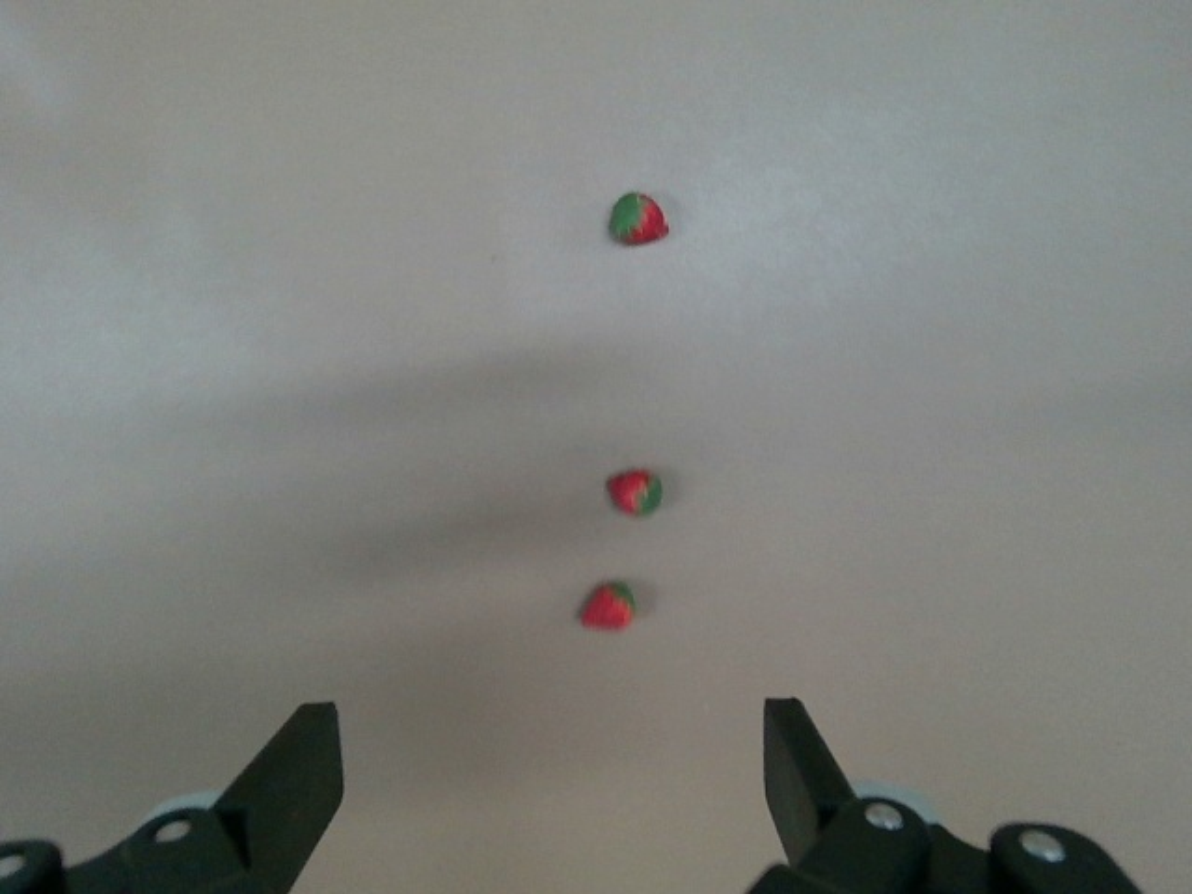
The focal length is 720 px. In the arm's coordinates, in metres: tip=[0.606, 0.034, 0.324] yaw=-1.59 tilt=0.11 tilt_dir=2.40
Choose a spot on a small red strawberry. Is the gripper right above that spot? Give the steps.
Small red strawberry: pixel (639, 222)
Spot straight below the gripper: (616, 438)
Error right in the image: about 0.015 m
Error up in the image: about 0.139 m
Image right, in the arm's axes = (cos(yaw), sin(yaw)) = (cos(-1.59), sin(-1.59)) = (-0.019, -1.000)
Image up, in the arm's axes = (-sin(yaw), cos(yaw)) = (1.000, -0.019)
Move = error right * image right + error up * image up = 0.015 * (-0.019, -1.000) + 0.139 * (1.000, -0.019) = (0.139, -0.018) m
Target = tip + move = (0.606, 0.034) + (0.139, -0.018) = (0.745, 0.016) m
Distance to move = sqrt(0.139^2 + (-0.018)^2) = 0.140 m
Lined up (within 0.02 m)? 0.140 >= 0.02, so no
